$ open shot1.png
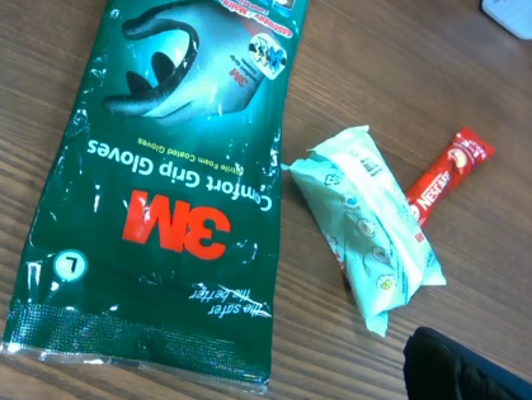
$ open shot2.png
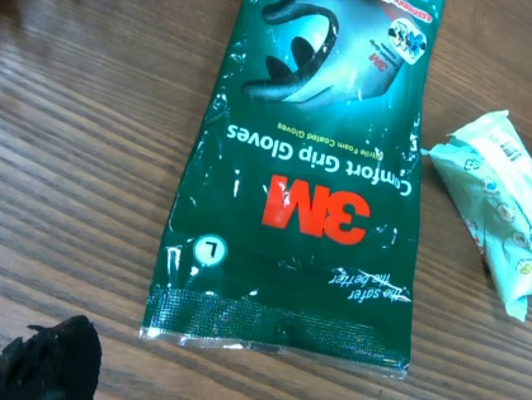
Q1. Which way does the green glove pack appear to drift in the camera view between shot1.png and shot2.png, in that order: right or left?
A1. right

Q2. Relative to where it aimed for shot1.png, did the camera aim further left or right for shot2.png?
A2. left

